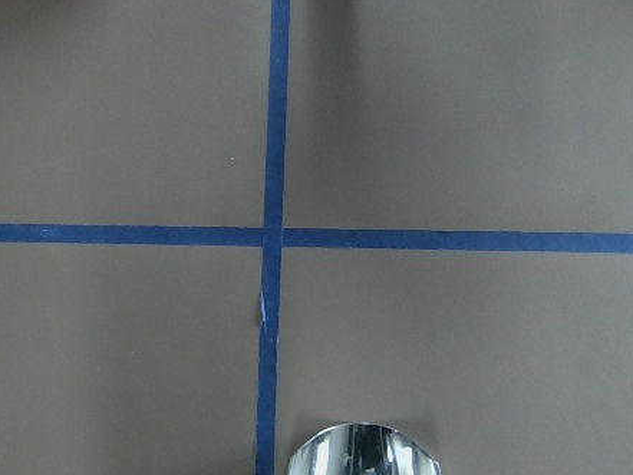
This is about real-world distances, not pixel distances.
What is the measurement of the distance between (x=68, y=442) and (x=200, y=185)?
153 mm

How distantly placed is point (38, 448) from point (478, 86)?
30.0 cm

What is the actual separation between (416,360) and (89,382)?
6.77 inches

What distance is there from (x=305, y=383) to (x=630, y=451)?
0.164 meters

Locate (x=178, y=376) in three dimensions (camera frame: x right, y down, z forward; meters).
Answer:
(-0.072, 0.073, 0.343)

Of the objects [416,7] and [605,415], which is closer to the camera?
[605,415]

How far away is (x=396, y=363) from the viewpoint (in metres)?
0.338

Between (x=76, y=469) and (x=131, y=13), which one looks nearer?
(x=76, y=469)

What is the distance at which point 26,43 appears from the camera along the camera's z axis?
0.368 metres

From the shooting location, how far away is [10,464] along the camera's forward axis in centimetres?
34.2

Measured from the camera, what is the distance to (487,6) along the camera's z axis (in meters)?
0.357

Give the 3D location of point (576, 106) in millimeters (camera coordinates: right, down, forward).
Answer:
(133, -67, 349)

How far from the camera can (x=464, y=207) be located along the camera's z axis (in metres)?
0.346

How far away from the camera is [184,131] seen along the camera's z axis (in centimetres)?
35.8

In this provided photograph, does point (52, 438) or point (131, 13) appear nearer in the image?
point (52, 438)

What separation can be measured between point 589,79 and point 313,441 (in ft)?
0.762

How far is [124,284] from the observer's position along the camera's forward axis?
35.0 centimetres

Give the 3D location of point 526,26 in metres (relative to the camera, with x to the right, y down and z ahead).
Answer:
(0.109, -0.110, 0.355)

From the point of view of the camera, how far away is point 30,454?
0.342m

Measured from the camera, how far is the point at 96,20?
14.45 inches

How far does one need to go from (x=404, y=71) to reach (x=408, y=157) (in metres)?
0.046
